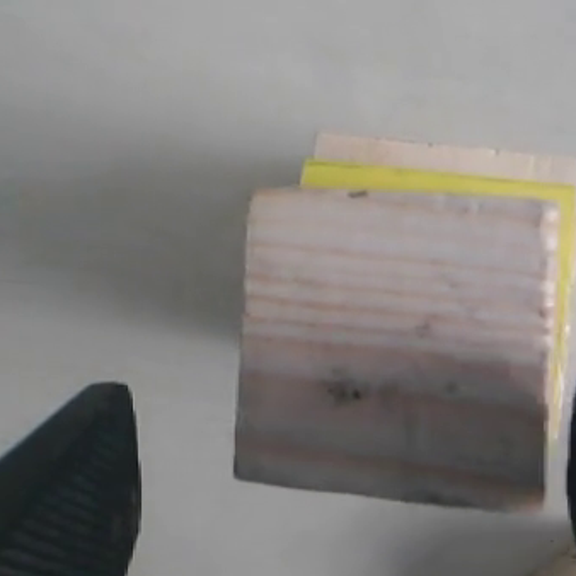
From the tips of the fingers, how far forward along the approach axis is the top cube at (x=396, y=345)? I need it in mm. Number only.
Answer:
16
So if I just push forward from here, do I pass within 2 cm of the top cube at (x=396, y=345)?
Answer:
Yep
